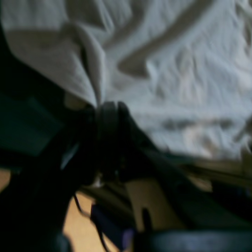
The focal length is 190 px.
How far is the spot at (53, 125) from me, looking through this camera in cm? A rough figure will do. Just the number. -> 17
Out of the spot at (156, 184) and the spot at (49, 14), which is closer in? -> spot at (156, 184)
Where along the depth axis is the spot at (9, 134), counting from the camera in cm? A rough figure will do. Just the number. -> 15
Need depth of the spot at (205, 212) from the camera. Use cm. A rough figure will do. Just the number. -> 6
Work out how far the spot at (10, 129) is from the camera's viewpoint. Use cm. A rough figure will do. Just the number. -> 15
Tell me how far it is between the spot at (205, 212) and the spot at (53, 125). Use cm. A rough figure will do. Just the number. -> 14
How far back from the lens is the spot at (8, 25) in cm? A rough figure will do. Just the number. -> 14
